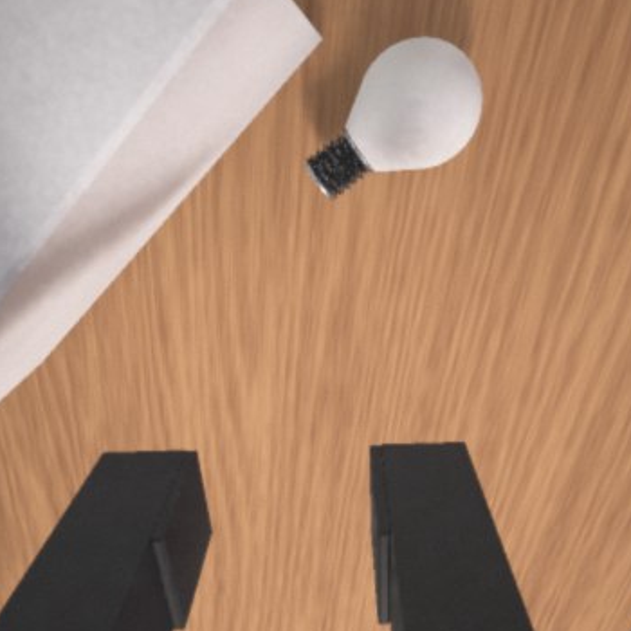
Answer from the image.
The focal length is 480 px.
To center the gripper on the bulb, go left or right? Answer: Right.
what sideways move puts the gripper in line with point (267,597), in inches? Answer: 0.8 inches to the left.
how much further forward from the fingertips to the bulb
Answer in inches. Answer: 1.6 inches.
